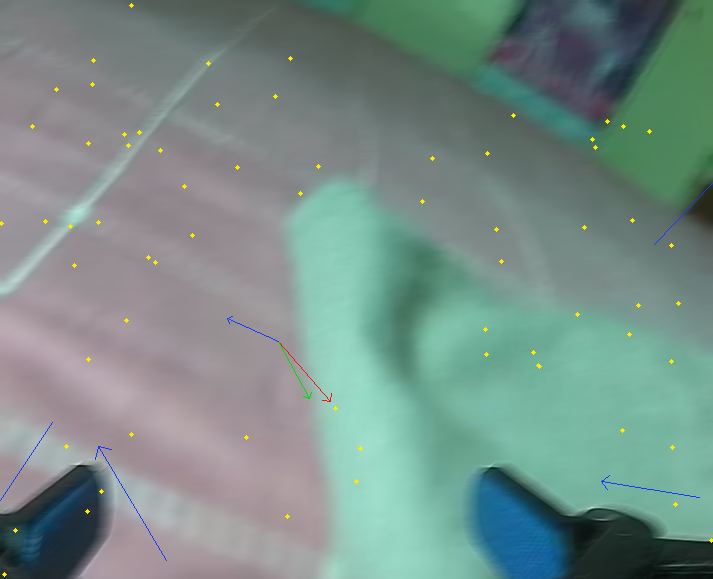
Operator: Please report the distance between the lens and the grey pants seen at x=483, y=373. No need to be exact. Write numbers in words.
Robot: three hundred ten millimetres
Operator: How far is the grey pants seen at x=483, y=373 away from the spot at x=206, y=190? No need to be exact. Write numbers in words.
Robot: one hundred seventy-four millimetres
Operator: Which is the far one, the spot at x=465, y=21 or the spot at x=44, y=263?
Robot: the spot at x=465, y=21
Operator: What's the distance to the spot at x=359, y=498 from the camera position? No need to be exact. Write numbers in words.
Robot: two hundred nineteen millimetres
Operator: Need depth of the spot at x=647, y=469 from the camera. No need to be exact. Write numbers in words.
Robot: three hundred four millimetres
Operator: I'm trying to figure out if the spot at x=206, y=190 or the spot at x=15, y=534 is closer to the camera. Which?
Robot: the spot at x=15, y=534
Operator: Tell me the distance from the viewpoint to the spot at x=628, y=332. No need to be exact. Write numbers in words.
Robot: four hundred eight millimetres
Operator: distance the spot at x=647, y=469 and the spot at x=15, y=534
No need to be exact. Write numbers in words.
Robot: two hundred eighty-eight millimetres
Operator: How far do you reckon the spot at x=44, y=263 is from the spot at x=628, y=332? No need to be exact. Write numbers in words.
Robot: three hundred twenty-six millimetres
